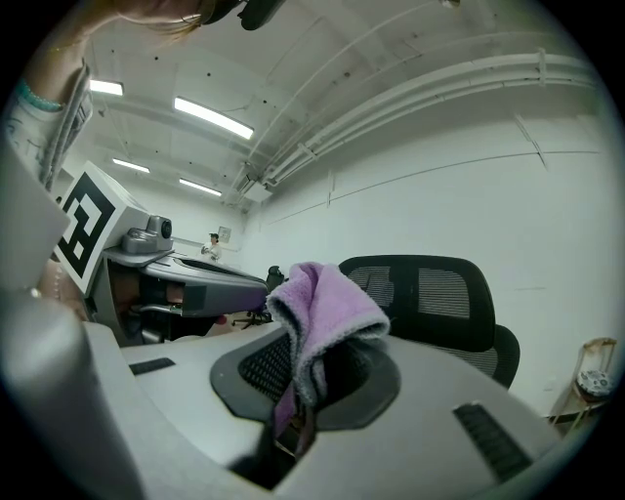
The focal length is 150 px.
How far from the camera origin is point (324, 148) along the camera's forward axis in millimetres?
1836

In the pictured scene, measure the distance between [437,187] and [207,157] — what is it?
453.9 cm

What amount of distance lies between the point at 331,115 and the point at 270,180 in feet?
5.670

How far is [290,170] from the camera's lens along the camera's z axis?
7.904 feet

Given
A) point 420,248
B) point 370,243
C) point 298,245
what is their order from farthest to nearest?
point 298,245, point 370,243, point 420,248

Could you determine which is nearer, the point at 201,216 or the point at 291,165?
the point at 291,165

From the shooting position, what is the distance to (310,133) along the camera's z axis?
2196 millimetres

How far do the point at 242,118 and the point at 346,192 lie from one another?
238.2 cm

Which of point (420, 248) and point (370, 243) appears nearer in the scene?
point (420, 248)

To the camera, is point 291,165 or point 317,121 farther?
point 291,165

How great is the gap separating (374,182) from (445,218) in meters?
0.898

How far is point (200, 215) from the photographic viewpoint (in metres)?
4.179

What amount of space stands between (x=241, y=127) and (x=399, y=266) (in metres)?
2.463

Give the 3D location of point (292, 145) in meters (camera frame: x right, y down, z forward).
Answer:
(-0.368, -1.822, 2.328)

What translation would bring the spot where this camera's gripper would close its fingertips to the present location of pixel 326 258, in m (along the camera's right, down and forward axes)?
(0.182, 0.083, 1.780)

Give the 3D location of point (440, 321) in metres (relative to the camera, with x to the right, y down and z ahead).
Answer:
(0.230, 0.133, 0.200)

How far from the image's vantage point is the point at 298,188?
2.875 metres

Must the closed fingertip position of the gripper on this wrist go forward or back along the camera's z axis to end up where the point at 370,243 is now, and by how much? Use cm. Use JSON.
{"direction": "forward", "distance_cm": 136.8}

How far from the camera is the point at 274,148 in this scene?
2.801 m

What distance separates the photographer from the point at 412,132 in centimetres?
128.8

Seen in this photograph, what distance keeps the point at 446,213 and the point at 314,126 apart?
2318 mm

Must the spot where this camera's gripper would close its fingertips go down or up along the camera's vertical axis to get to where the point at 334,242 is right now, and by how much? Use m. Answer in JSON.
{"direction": "up", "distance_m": 0.117}

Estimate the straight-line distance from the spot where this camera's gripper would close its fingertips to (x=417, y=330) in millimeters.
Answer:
266

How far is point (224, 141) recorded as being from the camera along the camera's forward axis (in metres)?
2.524

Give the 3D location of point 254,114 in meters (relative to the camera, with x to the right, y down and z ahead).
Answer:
(-1.032, -2.344, 1.976)

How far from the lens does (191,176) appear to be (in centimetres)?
342.9

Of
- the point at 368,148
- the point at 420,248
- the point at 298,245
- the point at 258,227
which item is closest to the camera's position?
the point at 420,248
